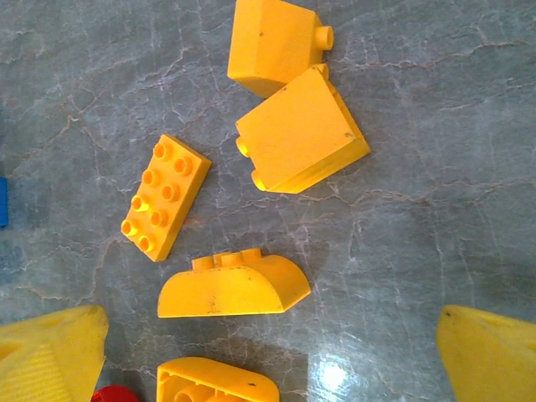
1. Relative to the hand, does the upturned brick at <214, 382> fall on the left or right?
Left
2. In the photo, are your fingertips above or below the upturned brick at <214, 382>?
Above
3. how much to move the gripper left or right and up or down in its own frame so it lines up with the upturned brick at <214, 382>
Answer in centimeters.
2.6 cm left; 6.7 cm down
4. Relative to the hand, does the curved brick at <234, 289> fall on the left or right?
Left
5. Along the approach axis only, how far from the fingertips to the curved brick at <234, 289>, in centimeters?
3.3 cm
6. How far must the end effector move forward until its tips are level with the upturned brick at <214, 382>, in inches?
1.1 in
